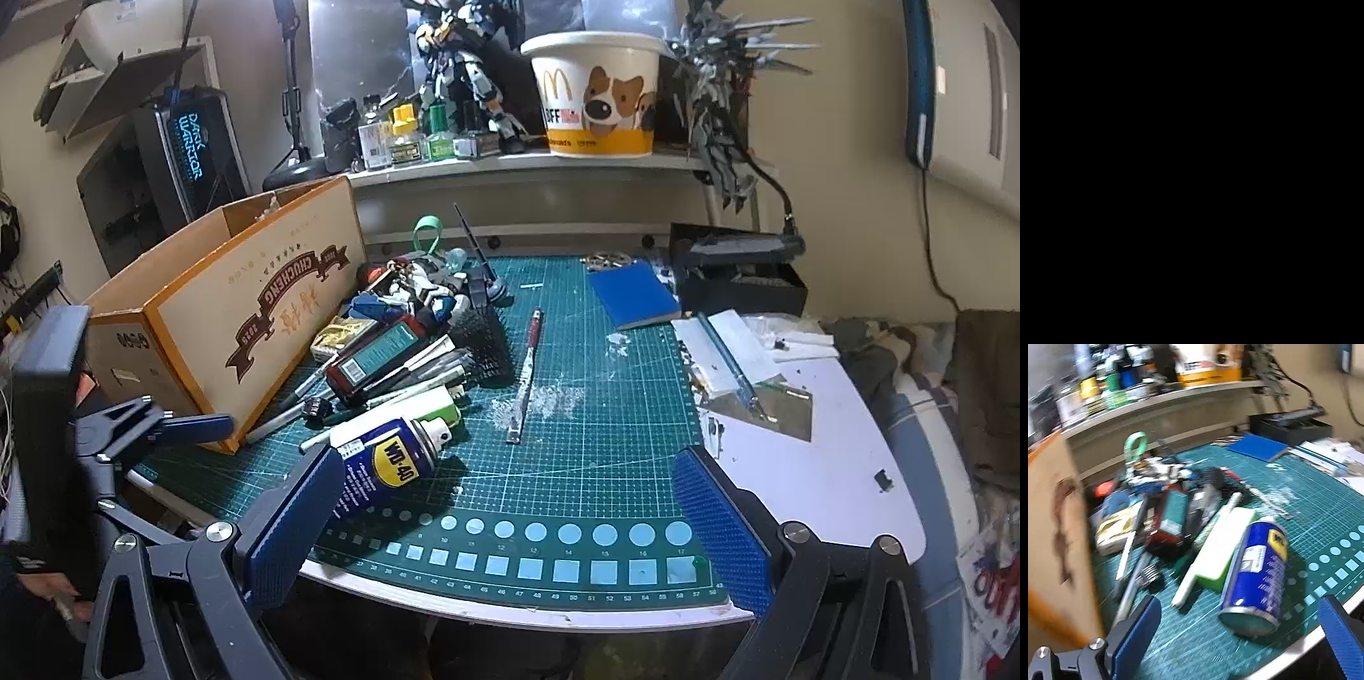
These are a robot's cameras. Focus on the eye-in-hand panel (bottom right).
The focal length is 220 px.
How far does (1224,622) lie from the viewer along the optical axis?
0.142 metres

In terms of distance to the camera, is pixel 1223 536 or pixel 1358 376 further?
pixel 1358 376

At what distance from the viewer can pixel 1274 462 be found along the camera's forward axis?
37.5 centimetres

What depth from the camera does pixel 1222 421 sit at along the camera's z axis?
1.927ft

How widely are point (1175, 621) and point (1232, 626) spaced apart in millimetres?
56

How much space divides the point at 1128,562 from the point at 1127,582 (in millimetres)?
23

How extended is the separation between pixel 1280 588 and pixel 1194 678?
97 millimetres

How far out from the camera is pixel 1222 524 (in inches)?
8.83

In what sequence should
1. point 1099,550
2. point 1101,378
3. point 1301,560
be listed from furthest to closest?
point 1101,378
point 1099,550
point 1301,560

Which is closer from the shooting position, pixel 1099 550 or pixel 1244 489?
pixel 1099 550

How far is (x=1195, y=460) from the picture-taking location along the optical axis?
1.422 feet

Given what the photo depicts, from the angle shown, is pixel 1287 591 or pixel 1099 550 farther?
pixel 1099 550

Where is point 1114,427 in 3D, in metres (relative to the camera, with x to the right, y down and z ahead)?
(-0.207, -0.209, 0.483)

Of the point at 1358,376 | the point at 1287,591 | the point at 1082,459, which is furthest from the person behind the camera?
the point at 1358,376

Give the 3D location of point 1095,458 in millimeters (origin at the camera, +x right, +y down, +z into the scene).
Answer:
(-254, -136, 495)

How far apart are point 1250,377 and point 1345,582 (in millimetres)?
517

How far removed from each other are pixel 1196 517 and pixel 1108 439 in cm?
38.7

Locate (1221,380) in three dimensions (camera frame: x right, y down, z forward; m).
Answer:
(0.038, -0.271, 0.388)

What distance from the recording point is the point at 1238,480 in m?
0.338

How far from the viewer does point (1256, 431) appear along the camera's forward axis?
0.508m

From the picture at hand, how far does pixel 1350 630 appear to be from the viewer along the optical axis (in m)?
0.059

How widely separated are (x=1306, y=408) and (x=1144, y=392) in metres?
0.381

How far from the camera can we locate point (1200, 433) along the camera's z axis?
0.535 metres
